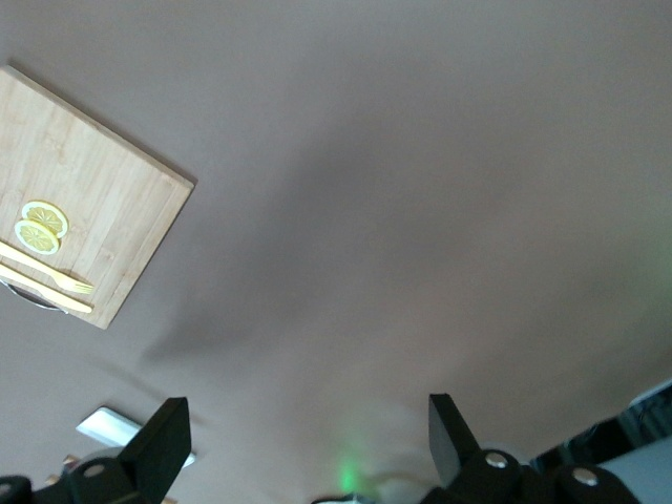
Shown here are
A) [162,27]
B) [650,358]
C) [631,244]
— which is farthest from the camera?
[650,358]

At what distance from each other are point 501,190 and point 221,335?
0.492m

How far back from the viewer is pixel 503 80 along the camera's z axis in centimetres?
44.3

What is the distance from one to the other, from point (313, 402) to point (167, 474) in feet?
2.220

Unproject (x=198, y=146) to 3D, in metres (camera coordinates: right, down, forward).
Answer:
(-0.174, -0.134, 0.505)

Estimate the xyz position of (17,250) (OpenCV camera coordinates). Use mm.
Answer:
(-472, -5, 591)

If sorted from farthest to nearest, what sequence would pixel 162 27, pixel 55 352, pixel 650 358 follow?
pixel 55 352 > pixel 650 358 > pixel 162 27

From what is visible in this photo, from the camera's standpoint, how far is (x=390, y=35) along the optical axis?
0.425 meters

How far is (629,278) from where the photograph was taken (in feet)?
1.902

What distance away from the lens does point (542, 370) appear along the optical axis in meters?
0.695

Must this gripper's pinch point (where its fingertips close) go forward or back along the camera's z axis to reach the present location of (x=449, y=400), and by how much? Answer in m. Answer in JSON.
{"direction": "back", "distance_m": 0.019}

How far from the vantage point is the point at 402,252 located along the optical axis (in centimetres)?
57.6

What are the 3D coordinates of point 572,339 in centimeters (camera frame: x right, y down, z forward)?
(37.9, 13.9, 65.2)

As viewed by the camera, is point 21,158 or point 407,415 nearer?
point 21,158

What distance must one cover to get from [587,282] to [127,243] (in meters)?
0.666

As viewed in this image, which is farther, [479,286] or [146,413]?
[146,413]

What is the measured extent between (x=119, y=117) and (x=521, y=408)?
807mm

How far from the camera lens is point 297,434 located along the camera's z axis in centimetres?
83.5

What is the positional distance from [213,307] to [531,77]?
0.540 metres

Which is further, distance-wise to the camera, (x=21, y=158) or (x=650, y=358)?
(x=650, y=358)

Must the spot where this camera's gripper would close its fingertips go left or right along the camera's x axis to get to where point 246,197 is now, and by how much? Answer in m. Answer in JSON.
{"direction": "left", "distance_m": 0.112}

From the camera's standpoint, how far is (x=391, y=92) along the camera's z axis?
45.7cm

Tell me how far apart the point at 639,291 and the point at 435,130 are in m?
0.402

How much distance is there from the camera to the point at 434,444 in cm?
14.3

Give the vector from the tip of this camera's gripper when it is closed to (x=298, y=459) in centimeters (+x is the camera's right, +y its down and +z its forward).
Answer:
(-7.7, 39.3, 72.6)

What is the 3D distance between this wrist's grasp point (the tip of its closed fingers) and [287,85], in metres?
0.390

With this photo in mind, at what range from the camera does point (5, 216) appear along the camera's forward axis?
0.557 metres
